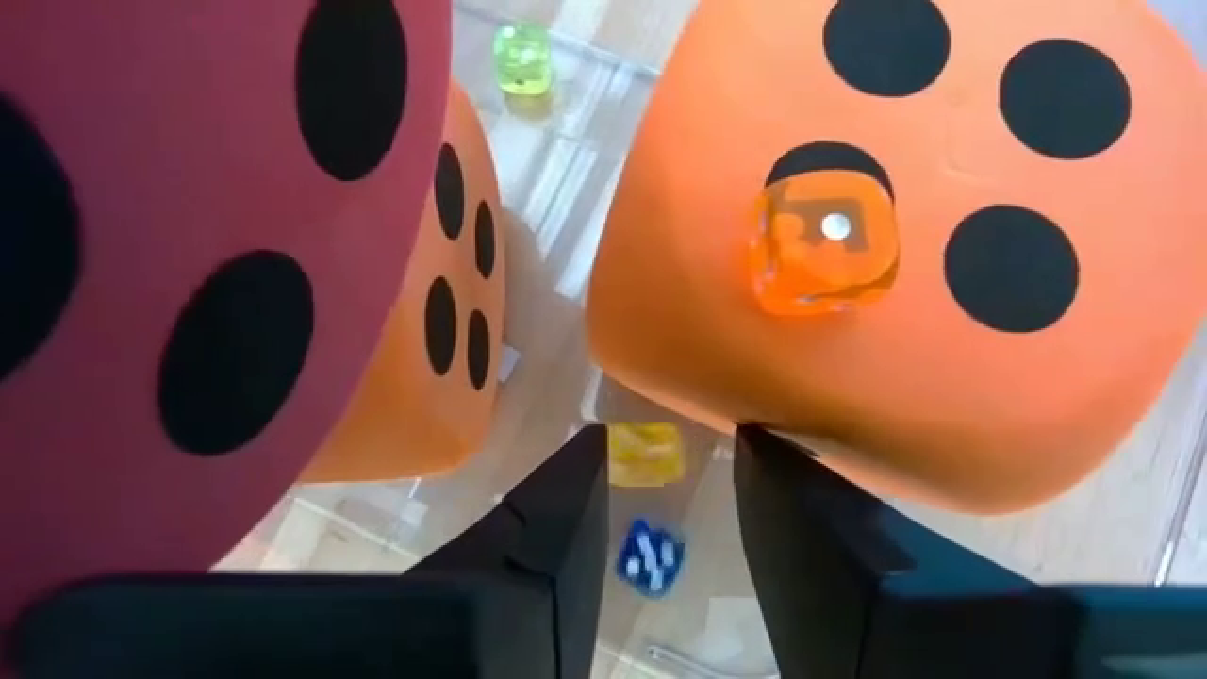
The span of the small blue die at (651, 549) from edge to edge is 1.8 cm.
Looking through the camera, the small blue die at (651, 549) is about 17.4 cm away.
